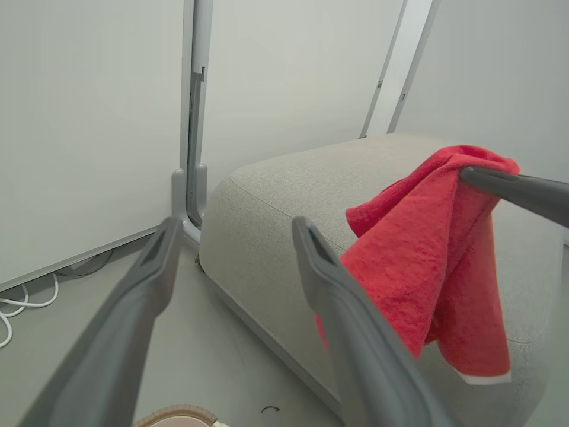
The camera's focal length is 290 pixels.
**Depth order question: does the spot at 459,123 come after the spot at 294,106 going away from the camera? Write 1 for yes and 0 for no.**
1

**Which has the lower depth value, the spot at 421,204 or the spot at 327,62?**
The spot at 421,204.

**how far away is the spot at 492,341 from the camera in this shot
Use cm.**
Approximately 22.2 cm.

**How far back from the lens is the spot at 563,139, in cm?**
Approximately 113.9 cm.

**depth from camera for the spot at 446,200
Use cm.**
Approximately 21.0 cm.

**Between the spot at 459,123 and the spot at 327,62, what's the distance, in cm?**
Approximately 68.4 cm.

